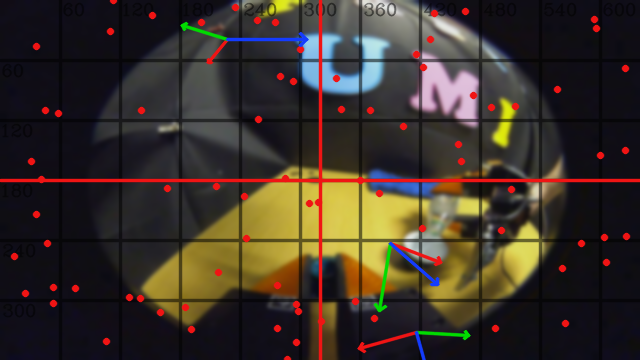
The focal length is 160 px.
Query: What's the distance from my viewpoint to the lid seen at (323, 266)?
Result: 4.7 in
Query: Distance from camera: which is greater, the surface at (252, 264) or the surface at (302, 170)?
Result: the surface at (302, 170)
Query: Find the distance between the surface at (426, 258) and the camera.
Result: 7.0 in
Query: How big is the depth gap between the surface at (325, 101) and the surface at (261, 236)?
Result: 8.8 in
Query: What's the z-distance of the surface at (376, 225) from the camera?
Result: 12.8 in
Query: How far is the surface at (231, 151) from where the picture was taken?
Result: 21.8 in
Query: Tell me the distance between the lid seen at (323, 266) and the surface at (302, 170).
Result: 22.3 in
